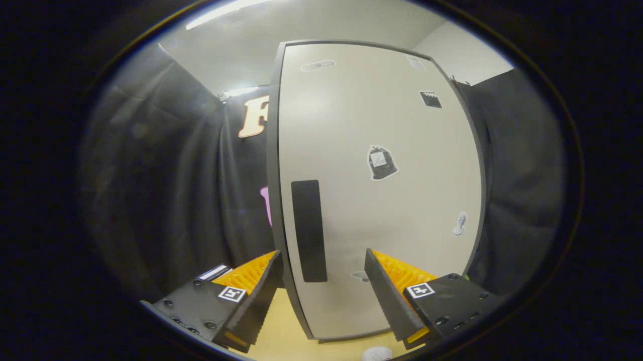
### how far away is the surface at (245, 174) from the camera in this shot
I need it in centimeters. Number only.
83.6

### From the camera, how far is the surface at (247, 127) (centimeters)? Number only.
85.9

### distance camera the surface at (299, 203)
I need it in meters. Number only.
0.200

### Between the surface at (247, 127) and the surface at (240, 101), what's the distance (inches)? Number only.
11.1

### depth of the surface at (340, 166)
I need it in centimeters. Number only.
20.1

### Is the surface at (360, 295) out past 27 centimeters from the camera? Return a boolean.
False

